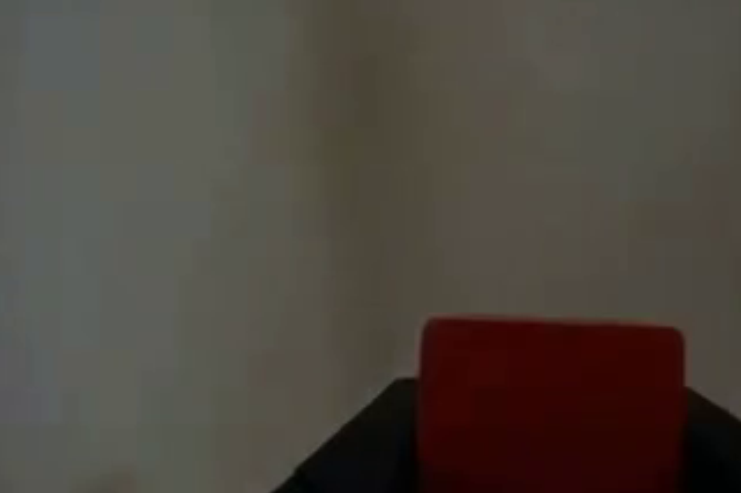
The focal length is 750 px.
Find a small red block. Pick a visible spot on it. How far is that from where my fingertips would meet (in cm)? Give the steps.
Where the fingertips would meet: at (544, 422), depth ≈ 11.0 cm
Small red block: at (549, 396), depth ≈ 8.3 cm
Forward = object depth - fingertip depth = 8.3 - 11.0 = -2.7 cm
Right of the fingertips ≈ -0.2 cm
Down from the fingertips ≈ -0.7 cm
Straight-line distance = sqrt(forward^2 + right^2 + down^2) = sqrt((-2.7)^2 + (-0.2)^2 + (-0.7)^2) = 2.8 cm
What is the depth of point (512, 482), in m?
0.082
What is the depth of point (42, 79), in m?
0.200
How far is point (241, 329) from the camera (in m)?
0.194
